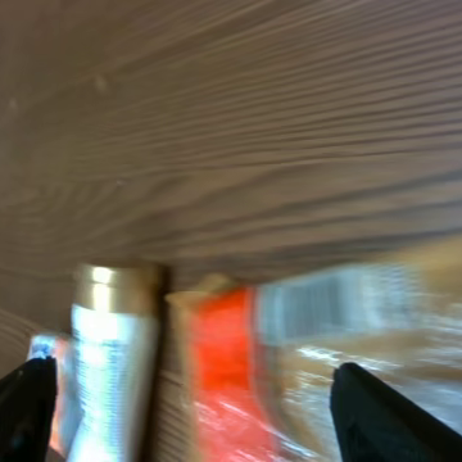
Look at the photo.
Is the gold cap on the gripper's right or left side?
Left
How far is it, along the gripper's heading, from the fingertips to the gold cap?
13.2 centimetres
